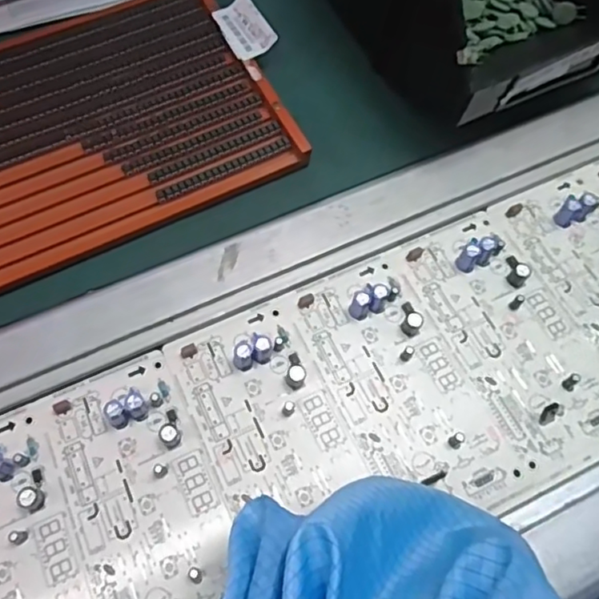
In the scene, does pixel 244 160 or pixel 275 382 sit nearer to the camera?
pixel 275 382

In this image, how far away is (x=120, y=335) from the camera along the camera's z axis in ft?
1.127

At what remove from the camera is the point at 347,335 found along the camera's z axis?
36.7cm

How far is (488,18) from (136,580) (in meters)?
0.429

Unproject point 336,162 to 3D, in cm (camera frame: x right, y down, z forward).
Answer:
(2.4, -9.2, 40.4)

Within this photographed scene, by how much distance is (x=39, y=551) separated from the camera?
0.304m

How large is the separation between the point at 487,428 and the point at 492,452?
0.042 feet

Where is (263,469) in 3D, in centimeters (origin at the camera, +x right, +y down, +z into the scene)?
(-2.1, 9.1, 33.3)

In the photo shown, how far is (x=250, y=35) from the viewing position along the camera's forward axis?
1.348 feet

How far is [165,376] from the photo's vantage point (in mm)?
345

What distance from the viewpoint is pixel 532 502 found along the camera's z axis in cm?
33.7

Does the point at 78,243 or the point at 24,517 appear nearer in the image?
the point at 24,517

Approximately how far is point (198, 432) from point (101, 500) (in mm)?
61

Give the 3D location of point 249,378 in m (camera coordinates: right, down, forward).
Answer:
(-0.030, 0.045, 0.351)

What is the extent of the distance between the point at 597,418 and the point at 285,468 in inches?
6.94

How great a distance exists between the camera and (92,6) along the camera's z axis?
0.431 m

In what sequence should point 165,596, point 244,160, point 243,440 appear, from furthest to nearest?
point 244,160, point 243,440, point 165,596

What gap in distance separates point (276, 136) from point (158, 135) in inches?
3.06

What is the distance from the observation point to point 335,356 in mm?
361

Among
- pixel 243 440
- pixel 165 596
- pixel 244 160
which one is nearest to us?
pixel 165 596

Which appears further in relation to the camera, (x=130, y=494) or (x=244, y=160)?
(x=244, y=160)

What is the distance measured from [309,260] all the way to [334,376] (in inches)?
2.88

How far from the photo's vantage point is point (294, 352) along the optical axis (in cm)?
35.9
